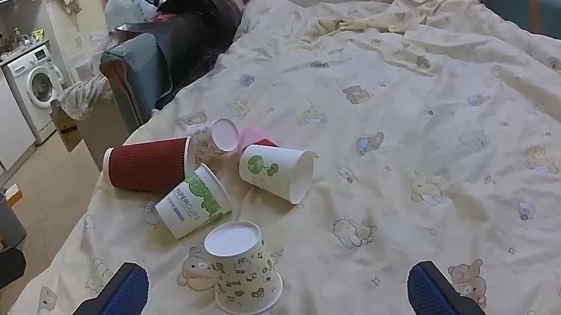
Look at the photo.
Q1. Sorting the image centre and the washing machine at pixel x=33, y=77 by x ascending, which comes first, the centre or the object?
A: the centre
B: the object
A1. B

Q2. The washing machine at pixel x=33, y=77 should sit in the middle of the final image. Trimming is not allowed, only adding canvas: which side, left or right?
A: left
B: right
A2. A

